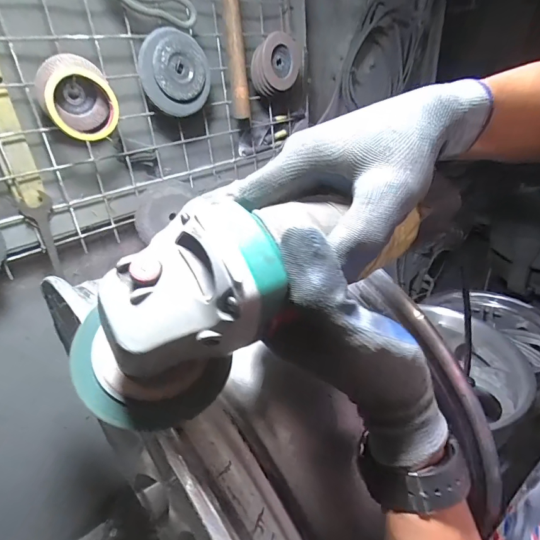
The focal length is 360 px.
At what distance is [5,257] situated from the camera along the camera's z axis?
514 mm

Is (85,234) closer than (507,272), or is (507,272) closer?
(85,234)

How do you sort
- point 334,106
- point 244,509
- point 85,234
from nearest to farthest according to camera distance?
point 244,509, point 85,234, point 334,106

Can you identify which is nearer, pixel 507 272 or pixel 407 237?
pixel 407 237

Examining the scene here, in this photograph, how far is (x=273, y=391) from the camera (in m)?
0.296

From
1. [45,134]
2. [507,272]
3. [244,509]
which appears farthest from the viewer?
[507,272]

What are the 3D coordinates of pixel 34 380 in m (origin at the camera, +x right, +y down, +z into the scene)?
(-0.432, 0.203, 0.664)

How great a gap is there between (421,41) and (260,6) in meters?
0.682

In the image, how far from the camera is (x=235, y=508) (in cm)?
22.3

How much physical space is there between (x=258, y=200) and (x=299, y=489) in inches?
8.26

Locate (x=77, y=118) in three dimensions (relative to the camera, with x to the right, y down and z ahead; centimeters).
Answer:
(-27.7, -21.9, 52.1)

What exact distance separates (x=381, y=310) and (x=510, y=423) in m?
0.706

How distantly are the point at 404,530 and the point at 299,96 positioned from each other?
0.762 meters

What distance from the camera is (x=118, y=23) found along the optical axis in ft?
1.758

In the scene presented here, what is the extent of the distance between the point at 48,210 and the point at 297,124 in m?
0.528

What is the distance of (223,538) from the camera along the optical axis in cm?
19.8

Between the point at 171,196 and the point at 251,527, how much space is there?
21.23 inches

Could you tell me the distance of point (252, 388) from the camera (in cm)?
28.9

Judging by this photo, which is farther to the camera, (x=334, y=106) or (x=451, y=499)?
(x=334, y=106)

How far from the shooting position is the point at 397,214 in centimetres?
19.9

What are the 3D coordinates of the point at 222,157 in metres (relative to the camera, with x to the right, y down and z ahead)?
(-0.093, -0.223, 0.715)

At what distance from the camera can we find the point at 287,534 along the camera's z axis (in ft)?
0.758

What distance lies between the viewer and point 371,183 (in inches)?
7.95
